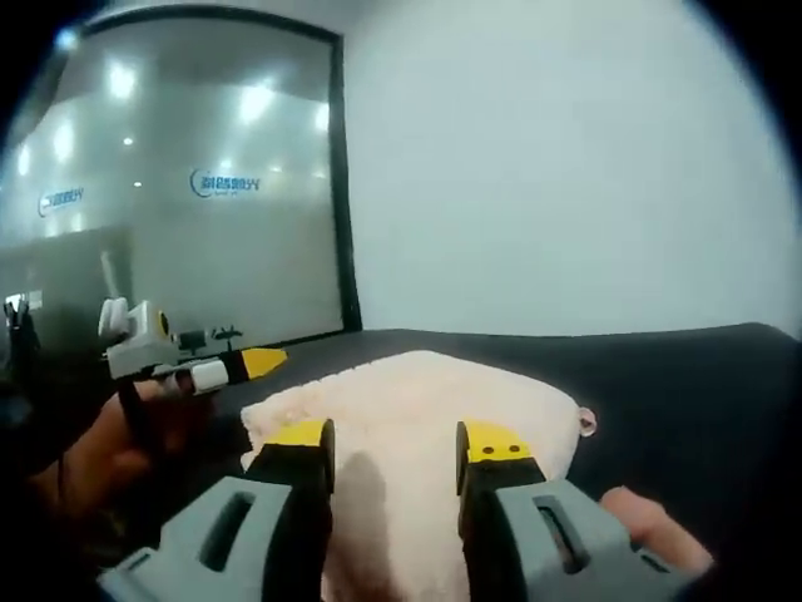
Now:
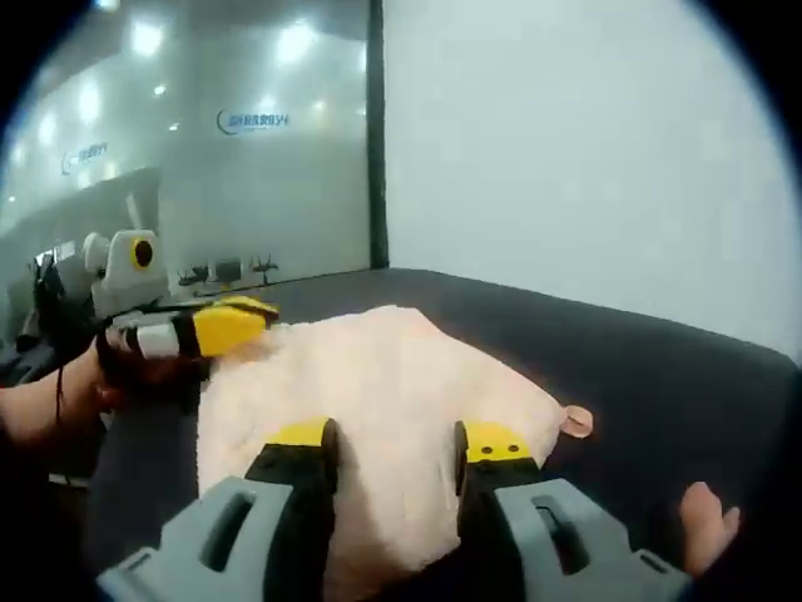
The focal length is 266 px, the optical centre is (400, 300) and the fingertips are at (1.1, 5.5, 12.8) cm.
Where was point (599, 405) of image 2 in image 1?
[603, 403]
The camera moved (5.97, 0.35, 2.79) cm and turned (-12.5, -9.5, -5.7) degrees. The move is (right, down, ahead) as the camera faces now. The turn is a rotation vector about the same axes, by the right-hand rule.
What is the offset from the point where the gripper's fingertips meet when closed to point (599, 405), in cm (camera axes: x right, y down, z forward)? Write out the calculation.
Same point in image 1: (603, 403)
Lens distortion: too large to triangulate
Estimated depth ≈ 14.5 cm
Right of the camera ≈ 14.8 cm
Down from the camera ≈ 7.8 cm
From the fingertips = (right, down, depth) − fingertips = (14.8, 7.8, 14.5) − (1.1, 5.5, 12.8) = (13.7, 2.3, 1.7) cm
If I closed now, would that point be between the fingertips? no
